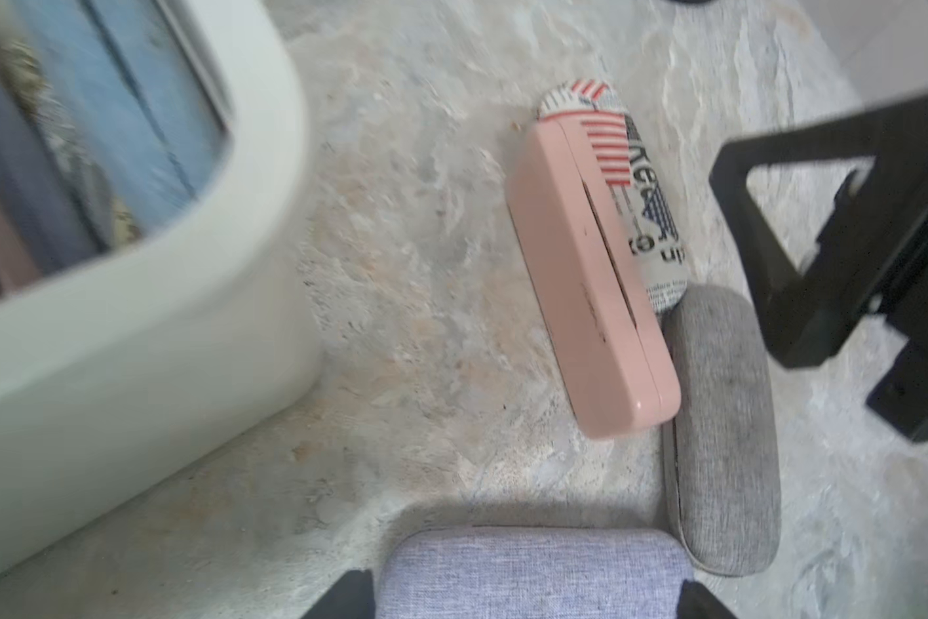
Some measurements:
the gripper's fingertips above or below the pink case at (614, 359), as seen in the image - below
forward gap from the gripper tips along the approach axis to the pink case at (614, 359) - 12.1 cm
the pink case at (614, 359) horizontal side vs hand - right
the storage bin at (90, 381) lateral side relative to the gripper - left
